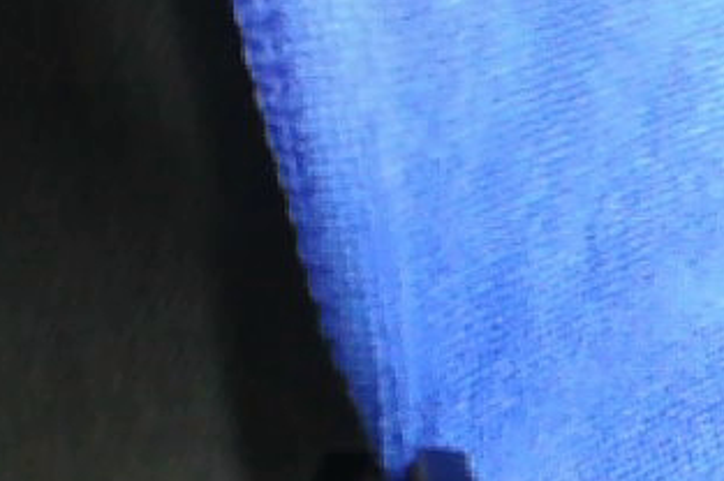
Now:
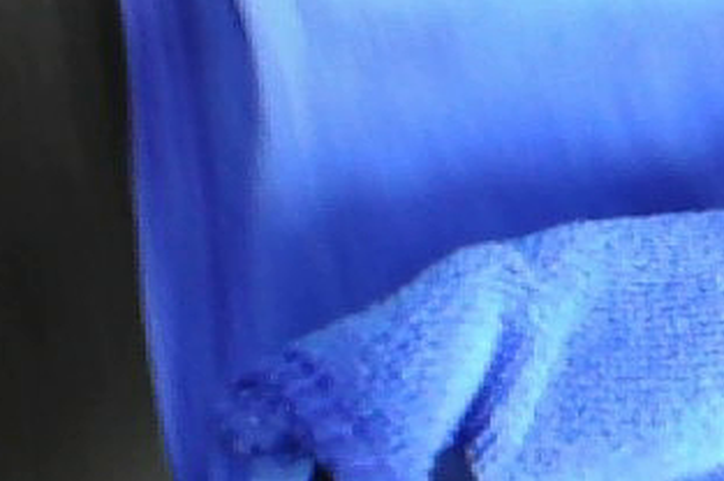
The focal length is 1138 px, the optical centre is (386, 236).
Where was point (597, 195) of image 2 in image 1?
out of view
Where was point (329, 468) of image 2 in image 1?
on the gripper
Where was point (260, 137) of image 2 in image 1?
out of view
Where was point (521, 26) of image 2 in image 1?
out of view
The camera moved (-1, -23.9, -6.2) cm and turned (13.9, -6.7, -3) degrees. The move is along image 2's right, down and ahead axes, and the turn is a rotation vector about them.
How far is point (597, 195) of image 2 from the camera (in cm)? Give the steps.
In image 1: out of view, so can't triangulate
Depth by eye ≈ 21.4 cm
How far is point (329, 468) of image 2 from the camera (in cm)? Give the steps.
In image 1: it moves with the camera, so can't triangulate
Depth by eye ≈ 10.9 cm
